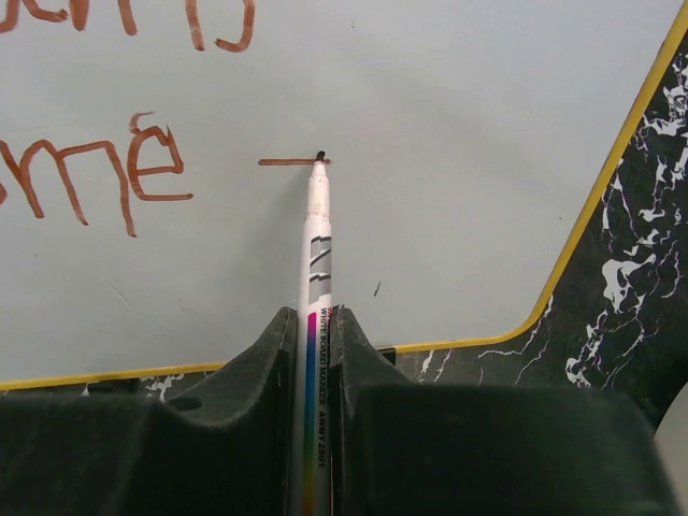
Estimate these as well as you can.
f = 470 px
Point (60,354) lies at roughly 237 mm from the camera.
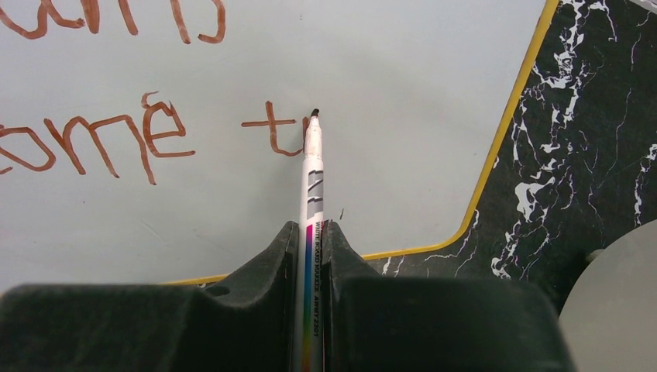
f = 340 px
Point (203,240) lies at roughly 228 mm from the camera.
